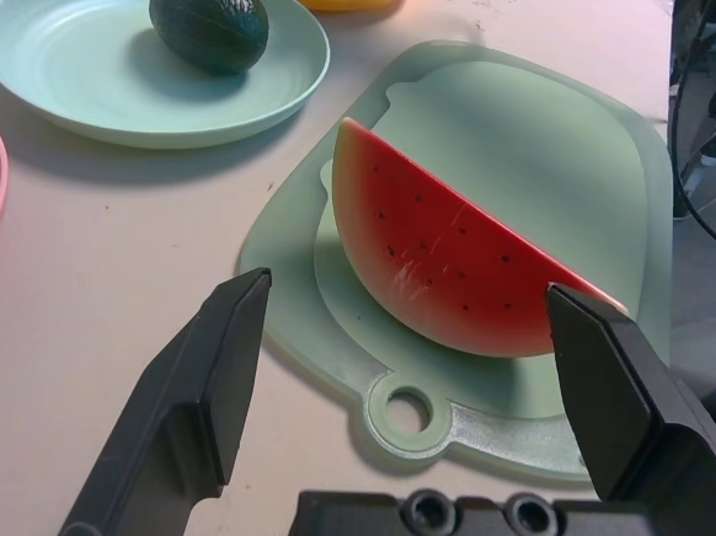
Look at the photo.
- measured depth of the wedge located at <454, 267> (metres): 0.18
- pixel of the can: Not found
